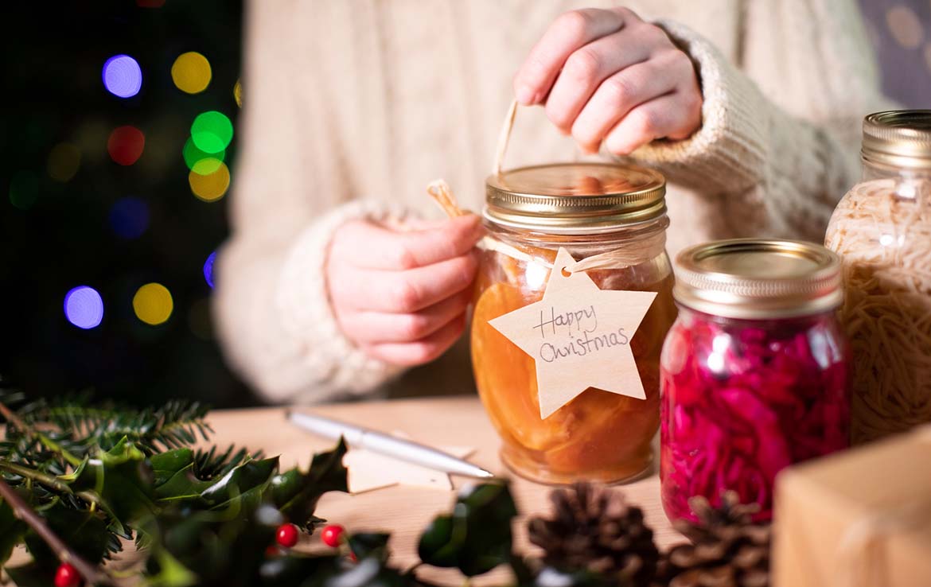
Nearer to camera: the silver ballpoint pen, or the jar of pink pickled cabbage seen at (749, 371)? -> The jar of pink pickled cabbage
So how long's the gold metal jar lid seen at (575, 196)? -> 8.7 centimeters
Which would measure longer end to end, the glass jar seen at (519, 281) or the jar of pink pickled cabbage seen at (749, 371)? -> The glass jar
Width of the silver ballpoint pen please. -> 1.0 centimeters
The glass jar seen at (519, 281) width? -> 9.8 centimeters
Please work out how wide the jar of pink pickled cabbage seen at (749, 371) is. -> 8.1 centimeters
